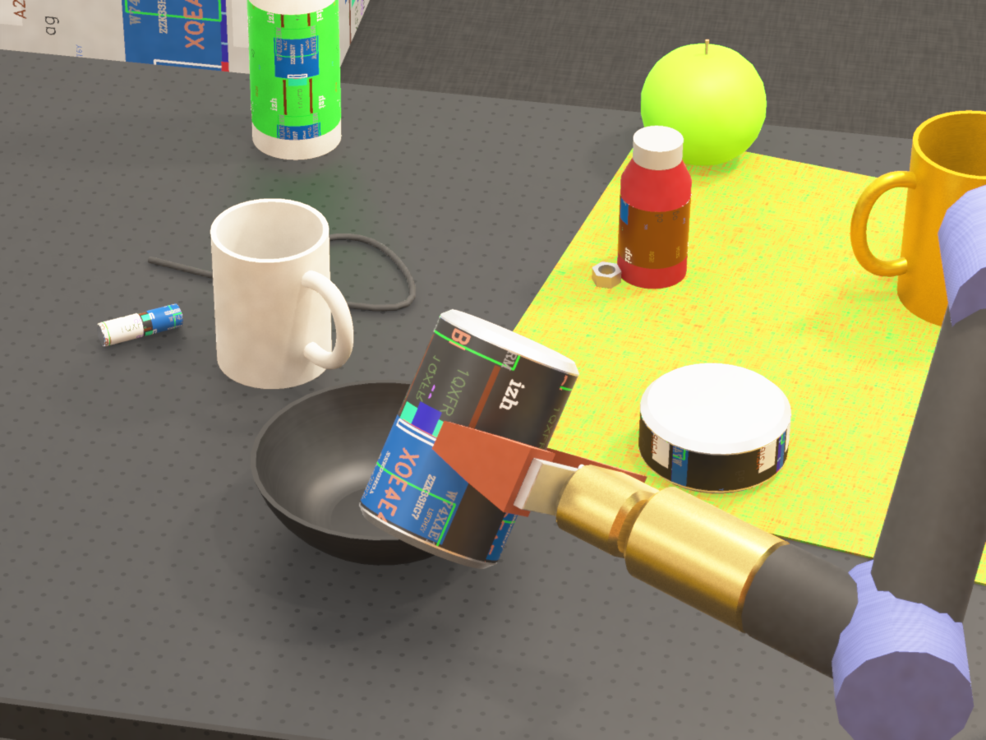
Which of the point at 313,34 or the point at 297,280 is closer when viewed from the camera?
the point at 297,280

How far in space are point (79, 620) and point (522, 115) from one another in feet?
1.903

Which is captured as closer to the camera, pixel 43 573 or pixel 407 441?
pixel 407 441

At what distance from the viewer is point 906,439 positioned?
1.725m

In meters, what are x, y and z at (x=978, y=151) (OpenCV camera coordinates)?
(0.296, -0.133, 1.831)

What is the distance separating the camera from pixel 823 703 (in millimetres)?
1541

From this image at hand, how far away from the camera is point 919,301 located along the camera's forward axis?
182.1cm

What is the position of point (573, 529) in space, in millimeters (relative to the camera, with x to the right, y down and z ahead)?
(38, 75, 1412)

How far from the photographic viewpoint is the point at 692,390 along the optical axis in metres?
1.701

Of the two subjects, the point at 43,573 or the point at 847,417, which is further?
the point at 847,417

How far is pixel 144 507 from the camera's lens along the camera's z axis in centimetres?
166.8

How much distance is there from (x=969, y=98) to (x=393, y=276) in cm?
188.1

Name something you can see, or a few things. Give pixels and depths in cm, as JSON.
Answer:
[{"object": "bottle", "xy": [654, 210], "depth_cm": 181.6}, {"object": "can", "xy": [714, 428], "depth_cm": 167.2}]

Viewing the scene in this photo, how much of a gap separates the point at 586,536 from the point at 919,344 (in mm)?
458

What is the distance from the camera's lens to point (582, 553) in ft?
5.376

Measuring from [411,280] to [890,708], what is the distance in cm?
60.3

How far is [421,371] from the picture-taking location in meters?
1.462

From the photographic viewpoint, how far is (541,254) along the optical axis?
6.174 ft
